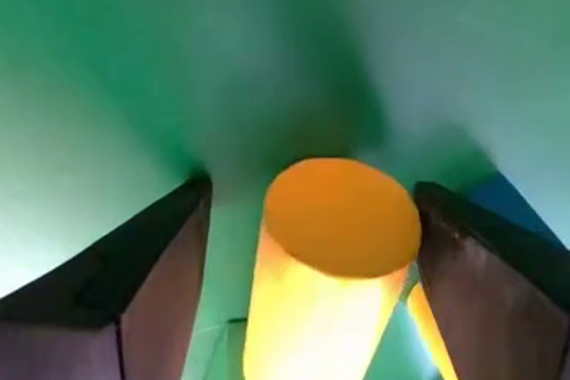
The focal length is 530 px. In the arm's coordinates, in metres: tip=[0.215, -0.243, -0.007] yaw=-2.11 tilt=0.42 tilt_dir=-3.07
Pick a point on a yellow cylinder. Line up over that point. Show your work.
Yellow cylinder: pixel (340, 231)
Where the gripper would land: (315, 208)
Offset right in the picture: about -0.002 m
Offset up in the picture: about 0.011 m (measured parallel to the ground, though from here the point appears below the landing spot)
Picture right, in the arm's axes = (cos(yaw), sin(yaw)) = (cos(-2.11), sin(-2.11)) = (-0.513, -0.858)
Picture up, in the arm's axes = (-sin(yaw), cos(yaw)) = (0.858, -0.513)
Move = offset right * picture right + offset up * picture up = -0.002 * (-0.513, -0.858) + 0.011 * (0.858, -0.513) = (0.010, -0.004) m
Goal = tip + move = (0.215, -0.243) + (0.010, -0.004) = (0.225, -0.247) m
Distance to move = sqrt(0.010^2 + (-0.004)^2) = 0.011 m
Lined up to begin with (within 0.02 m)? 0.011 < 0.02, so yes
